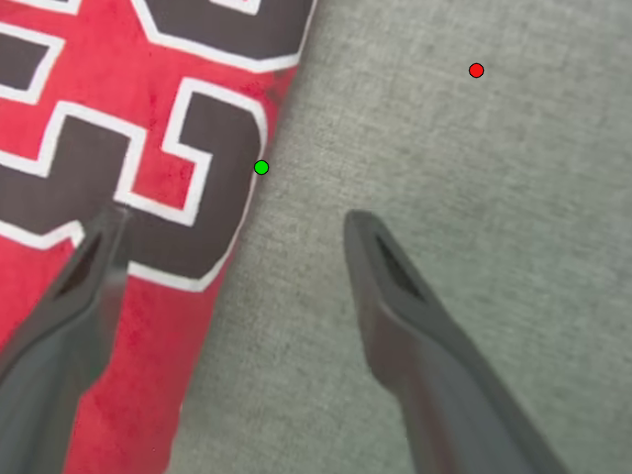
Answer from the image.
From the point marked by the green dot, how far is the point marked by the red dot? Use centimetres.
Roughly 5.5 centimetres.
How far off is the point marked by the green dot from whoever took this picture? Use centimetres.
13.5 centimetres.
